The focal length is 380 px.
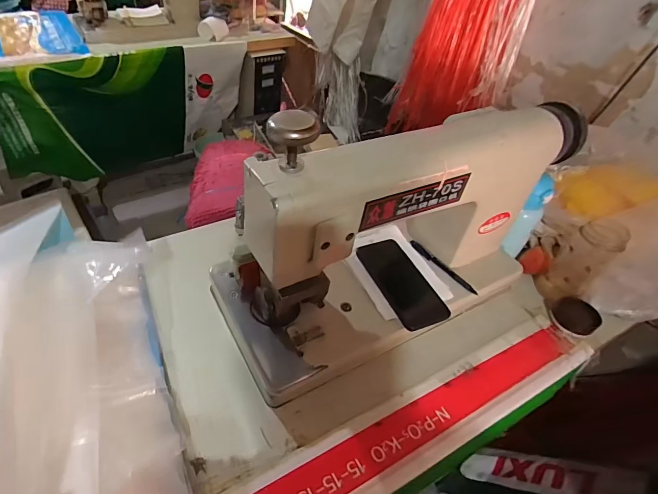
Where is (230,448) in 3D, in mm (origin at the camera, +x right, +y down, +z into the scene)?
(-126, 253, 472)

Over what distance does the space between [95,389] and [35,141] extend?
136.8 cm

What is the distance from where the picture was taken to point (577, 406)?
3.051 feet

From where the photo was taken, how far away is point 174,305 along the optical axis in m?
0.607

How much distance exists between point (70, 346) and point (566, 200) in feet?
2.992

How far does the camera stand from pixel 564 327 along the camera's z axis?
0.660 meters

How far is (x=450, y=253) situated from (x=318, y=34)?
4.213 ft

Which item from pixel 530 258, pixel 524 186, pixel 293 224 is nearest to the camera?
pixel 293 224

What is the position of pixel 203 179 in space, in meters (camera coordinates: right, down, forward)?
(-0.387, -0.206, 1.133)

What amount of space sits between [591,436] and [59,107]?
1.811 m

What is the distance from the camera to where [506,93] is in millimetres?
1079

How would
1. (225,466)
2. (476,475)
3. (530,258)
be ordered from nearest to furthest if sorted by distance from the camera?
(225,466) → (530,258) → (476,475)

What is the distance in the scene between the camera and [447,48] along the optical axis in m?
1.045

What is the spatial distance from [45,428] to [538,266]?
784 millimetres

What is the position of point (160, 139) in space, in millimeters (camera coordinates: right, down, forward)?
(-742, -473, 1611)

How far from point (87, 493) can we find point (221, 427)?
167 mm

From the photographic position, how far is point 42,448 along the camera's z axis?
332 mm

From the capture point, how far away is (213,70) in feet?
4.970

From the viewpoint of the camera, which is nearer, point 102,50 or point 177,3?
point 102,50

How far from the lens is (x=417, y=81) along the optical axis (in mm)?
1112

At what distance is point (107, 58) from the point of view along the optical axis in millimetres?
1231

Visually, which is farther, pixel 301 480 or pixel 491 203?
pixel 491 203

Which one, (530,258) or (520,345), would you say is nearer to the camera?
(520,345)
